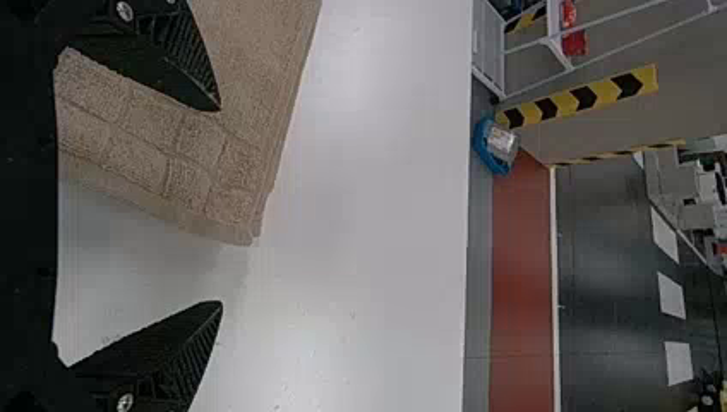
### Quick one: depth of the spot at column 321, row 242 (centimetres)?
approximately 29.0cm

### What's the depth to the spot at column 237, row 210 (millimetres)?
approximately 240mm

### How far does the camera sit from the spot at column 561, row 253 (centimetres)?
approximately 278.2cm

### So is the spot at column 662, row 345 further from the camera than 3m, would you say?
yes

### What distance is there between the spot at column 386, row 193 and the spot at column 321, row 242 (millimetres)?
approximately 88mm

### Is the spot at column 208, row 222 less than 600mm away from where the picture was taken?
yes

